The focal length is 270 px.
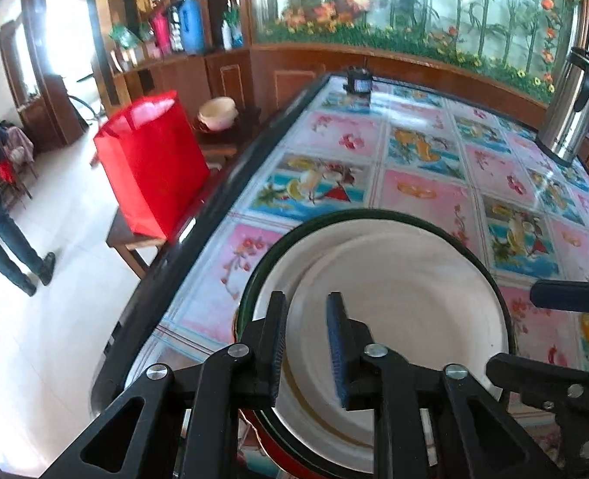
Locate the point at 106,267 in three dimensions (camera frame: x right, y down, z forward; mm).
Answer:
(-997, 147, 1156)

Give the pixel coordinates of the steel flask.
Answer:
(572, 113)

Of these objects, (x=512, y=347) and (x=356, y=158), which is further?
(x=356, y=158)

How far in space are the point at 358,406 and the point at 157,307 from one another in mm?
208

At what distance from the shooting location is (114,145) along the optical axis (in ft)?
1.40

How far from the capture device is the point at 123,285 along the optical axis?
1082 millimetres

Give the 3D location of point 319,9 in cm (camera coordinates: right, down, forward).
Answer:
(10.8, -109.4, 92.5)

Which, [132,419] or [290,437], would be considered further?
[290,437]

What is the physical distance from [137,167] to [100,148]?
11.5cm

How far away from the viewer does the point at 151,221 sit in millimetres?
578

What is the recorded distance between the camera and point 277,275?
0.463 ft

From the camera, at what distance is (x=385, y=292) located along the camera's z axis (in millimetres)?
158

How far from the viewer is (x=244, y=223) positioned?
0.28m

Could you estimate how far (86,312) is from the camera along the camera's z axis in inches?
38.48

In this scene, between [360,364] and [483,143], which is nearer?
[360,364]

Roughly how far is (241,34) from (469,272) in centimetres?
150.0

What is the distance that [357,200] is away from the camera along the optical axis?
30.0 centimetres

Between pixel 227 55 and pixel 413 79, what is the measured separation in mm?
943
